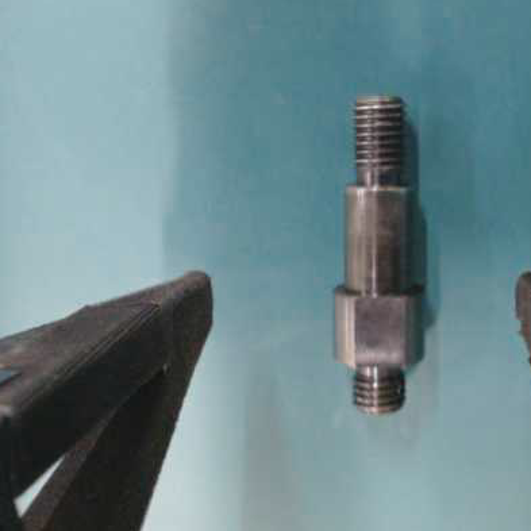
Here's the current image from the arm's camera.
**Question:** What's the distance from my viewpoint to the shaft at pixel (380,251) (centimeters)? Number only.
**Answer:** 18.2

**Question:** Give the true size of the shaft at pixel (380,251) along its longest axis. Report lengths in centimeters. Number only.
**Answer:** 6.7

